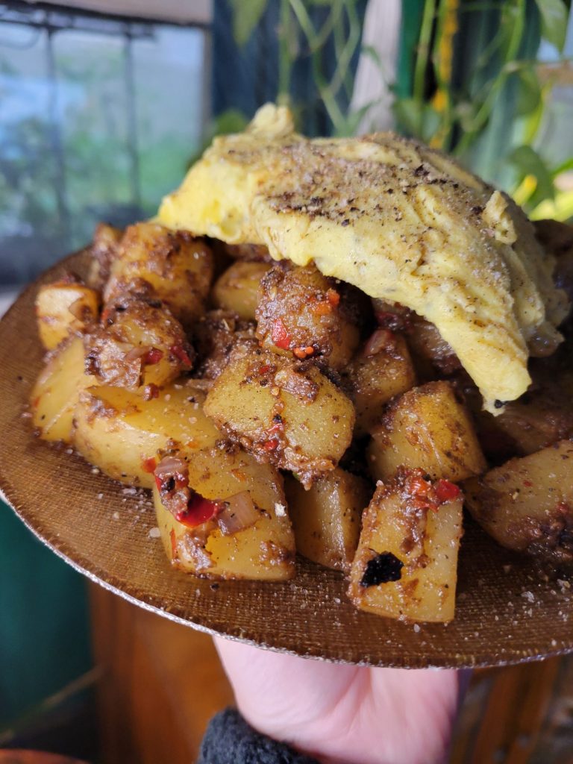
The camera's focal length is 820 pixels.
What distance separates the green plant leaf @ (534, 168) from the camera?

About 0.732 m.

